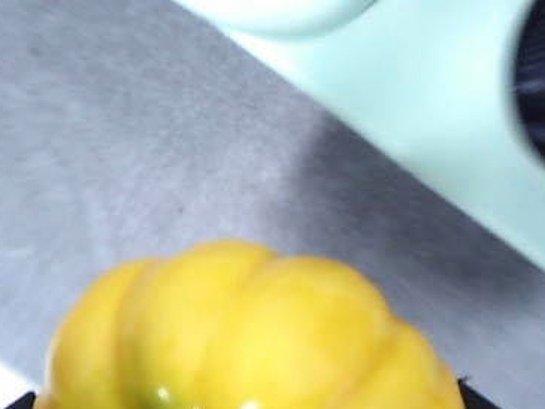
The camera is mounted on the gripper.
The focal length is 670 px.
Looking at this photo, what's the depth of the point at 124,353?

9.4 cm

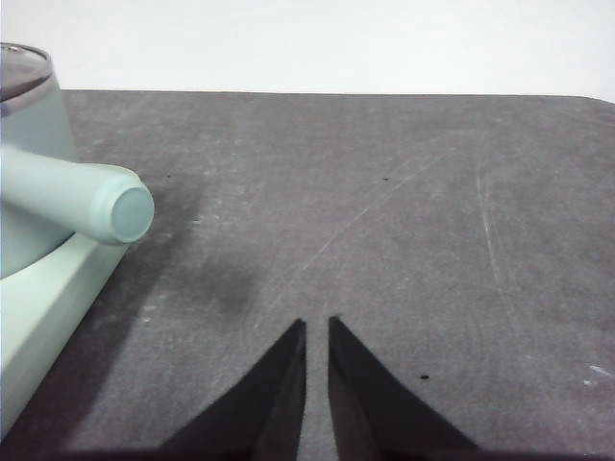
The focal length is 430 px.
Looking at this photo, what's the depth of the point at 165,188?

42.7 cm

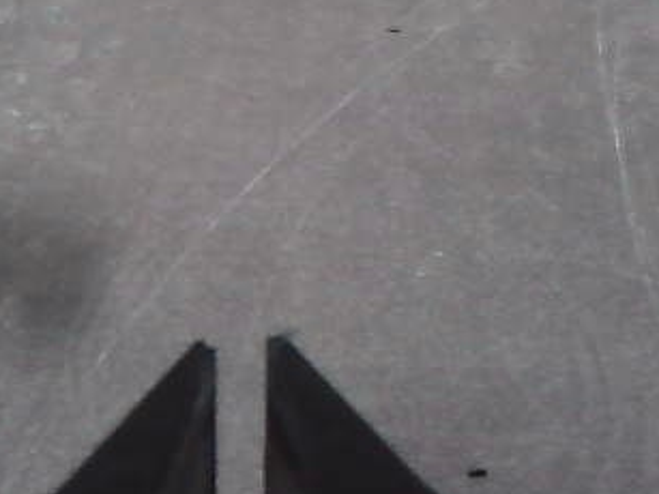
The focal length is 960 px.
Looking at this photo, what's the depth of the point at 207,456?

10.7 cm

